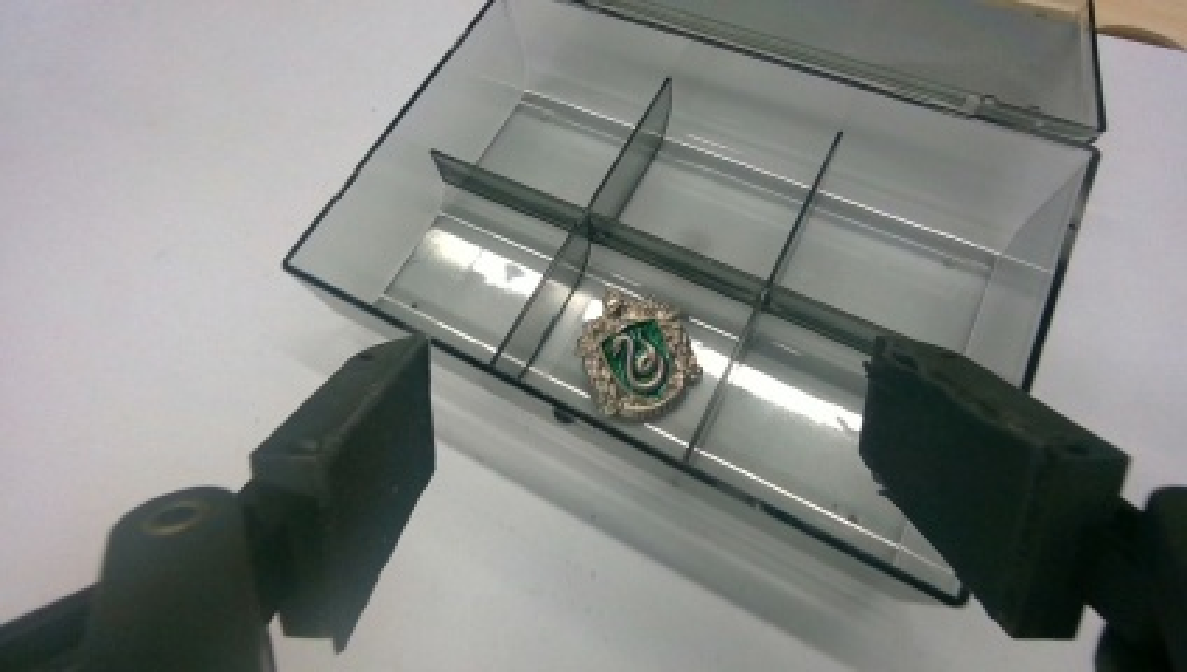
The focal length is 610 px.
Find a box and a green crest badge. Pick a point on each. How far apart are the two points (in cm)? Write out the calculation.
Box: pixel (802, 166), depth ≈ 21.0 cm
Green crest badge: pixel (631, 343), depth ≈ 18.5 cm
Difference in the image plane ≈ 8.6 cm
Depth difference = 21.0 - 18.5 = 2.5 cm
Distance = √(difference in the image plane² + depth difference²) = √(8.6² + 2.5²) = 9.0 cm
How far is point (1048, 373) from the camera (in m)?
0.176
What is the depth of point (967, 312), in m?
0.186
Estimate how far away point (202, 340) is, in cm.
21.4
